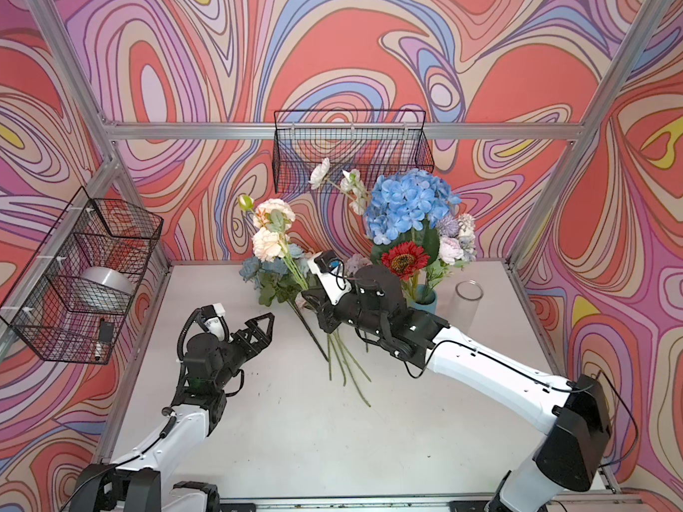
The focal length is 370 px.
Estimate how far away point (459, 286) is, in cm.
92.0
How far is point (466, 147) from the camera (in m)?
0.999
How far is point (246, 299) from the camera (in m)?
1.106
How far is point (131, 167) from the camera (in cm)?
100.6
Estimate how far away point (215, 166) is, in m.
1.021
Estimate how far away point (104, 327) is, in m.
0.746
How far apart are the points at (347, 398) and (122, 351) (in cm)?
63.5
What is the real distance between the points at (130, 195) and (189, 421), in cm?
75.2
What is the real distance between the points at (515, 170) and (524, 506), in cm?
86.1
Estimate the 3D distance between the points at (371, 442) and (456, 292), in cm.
41.8
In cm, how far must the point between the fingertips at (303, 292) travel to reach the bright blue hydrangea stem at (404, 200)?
26.3
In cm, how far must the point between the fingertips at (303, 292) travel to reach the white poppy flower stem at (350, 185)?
26.6
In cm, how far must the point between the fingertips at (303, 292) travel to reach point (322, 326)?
10.1
